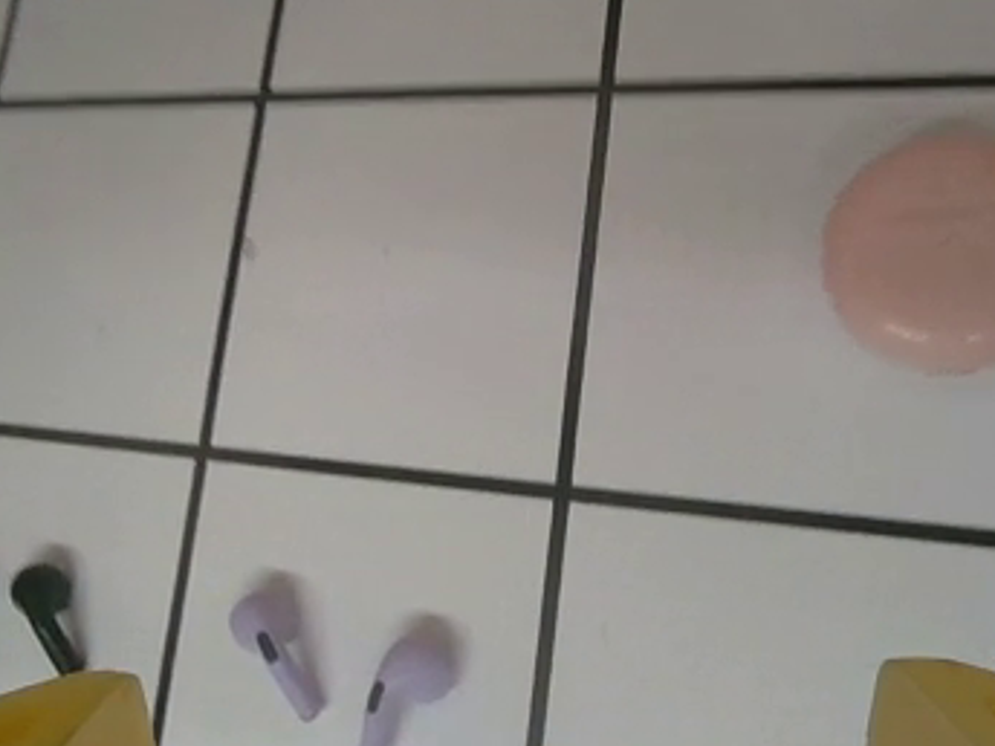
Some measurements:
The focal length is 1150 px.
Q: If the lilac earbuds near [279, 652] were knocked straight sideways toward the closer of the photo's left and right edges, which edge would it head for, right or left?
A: Left.
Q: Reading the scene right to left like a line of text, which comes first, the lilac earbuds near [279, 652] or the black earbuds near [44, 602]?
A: The lilac earbuds.
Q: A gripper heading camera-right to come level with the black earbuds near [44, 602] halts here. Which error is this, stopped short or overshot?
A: Overshot.
